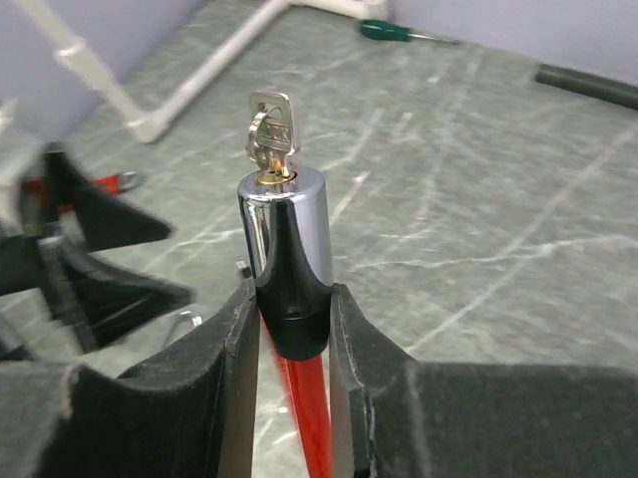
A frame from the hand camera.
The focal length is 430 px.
Operator: Distance of the spot at pixel x=125, y=388 from the lens?
Robot: Around 4.1 cm
Operator: From the camera, how far is the spot at pixel x=6, y=32?
Robot: Around 61.6 cm
Operator: Compare the depth of the spot at pixel x=596, y=39 and the spot at pixel x=47, y=117. Which is farther?
Robot: The spot at pixel x=47, y=117
Operator: What's the depth of the spot at pixel x=382, y=129 in this frame?
Robot: Around 59.7 cm
Operator: distance the spot at pixel x=515, y=177 and the spot at pixel x=596, y=39
Robot: Around 21.0 cm
Operator: Along the viewing direction, how far away is the spot at pixel x=515, y=177?
Robot: Around 52.0 cm
Operator: Depth estimate for the spot at pixel x=185, y=221, please.
Robot: Around 59.2 cm
